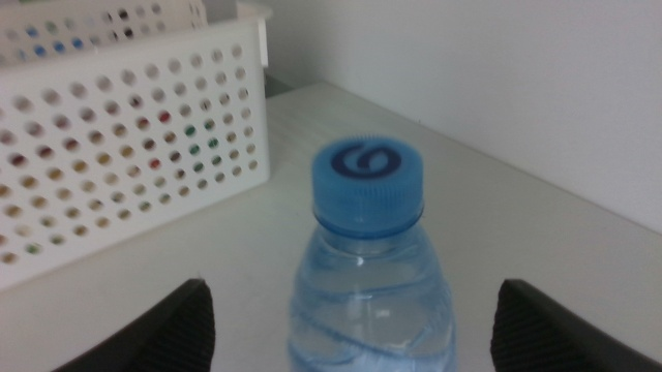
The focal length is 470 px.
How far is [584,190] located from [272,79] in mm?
489

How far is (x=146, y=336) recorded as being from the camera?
8.5 centimetres

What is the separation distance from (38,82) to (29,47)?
18.9 cm

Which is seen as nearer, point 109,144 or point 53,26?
point 109,144

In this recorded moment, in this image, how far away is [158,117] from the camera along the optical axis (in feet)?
1.12

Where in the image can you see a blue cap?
(368, 177)

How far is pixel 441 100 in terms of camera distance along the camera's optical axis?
0.47 meters

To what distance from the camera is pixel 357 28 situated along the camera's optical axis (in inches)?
20.72

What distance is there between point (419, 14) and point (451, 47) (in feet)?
0.15

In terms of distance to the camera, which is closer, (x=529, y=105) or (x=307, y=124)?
(x=529, y=105)

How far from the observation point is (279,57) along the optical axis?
2.259ft

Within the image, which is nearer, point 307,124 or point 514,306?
point 514,306

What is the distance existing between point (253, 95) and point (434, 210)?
17.9 centimetres

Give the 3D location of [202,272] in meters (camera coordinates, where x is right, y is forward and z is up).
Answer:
(-0.096, 0.350, -0.065)

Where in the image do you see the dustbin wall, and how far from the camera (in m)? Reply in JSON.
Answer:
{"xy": [123, 155], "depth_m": 0.338}

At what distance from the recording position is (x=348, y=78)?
58.0cm

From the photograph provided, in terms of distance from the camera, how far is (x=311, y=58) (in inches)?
24.51

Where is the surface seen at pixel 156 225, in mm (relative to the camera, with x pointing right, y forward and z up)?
(-142, 385, -33)

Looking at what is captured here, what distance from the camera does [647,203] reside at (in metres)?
0.35
